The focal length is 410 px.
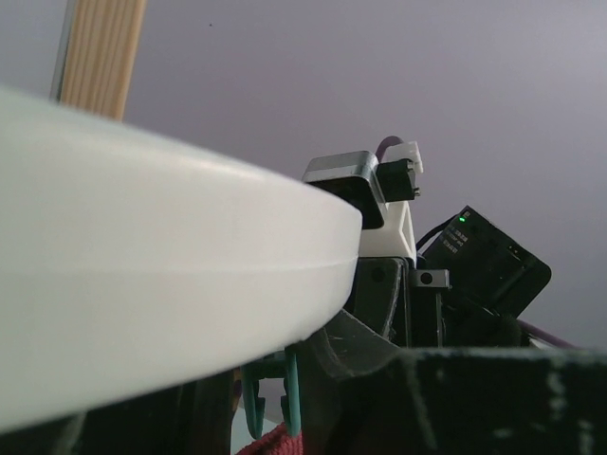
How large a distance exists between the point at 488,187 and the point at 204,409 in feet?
2.10

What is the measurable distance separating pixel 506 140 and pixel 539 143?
0.145ft

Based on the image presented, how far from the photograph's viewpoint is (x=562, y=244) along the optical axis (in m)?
0.65

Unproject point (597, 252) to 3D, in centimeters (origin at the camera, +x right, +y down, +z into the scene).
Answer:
(44.1, 3.8, 64.5)

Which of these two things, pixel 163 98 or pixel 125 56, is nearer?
pixel 125 56

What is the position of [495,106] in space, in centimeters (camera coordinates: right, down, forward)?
(27.2, -17.2, 60.0)

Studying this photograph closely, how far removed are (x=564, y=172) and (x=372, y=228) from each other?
0.52 metres

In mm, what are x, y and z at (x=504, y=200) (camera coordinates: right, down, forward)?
(299, -40, 635)

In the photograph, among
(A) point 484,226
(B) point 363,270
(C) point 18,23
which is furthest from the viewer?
(C) point 18,23

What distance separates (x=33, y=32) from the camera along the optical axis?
1.776 ft

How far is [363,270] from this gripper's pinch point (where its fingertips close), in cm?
8.1

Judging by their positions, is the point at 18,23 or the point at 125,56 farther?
the point at 18,23

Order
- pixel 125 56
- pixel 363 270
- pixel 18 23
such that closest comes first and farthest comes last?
pixel 363 270 → pixel 125 56 → pixel 18 23

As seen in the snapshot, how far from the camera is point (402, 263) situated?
0.21 metres

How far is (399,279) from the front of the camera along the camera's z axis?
209 mm

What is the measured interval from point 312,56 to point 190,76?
0.613 feet

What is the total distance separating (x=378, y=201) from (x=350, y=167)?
0.02m

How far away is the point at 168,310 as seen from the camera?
0.192ft

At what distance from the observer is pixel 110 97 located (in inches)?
12.18

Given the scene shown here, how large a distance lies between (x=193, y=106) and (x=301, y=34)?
19.2 centimetres

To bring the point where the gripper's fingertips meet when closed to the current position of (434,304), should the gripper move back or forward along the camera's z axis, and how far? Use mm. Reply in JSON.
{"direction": "forward", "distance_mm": 71}

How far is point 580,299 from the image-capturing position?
2.188 feet

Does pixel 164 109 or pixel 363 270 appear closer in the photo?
pixel 363 270

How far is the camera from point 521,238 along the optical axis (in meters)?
0.65

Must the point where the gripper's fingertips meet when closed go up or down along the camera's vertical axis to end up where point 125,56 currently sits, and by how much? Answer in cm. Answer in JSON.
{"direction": "up", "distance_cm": 15.0}

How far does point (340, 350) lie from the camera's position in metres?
0.08

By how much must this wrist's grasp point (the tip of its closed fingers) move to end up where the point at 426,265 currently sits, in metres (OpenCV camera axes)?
(0.096, 0.008, 0.133)
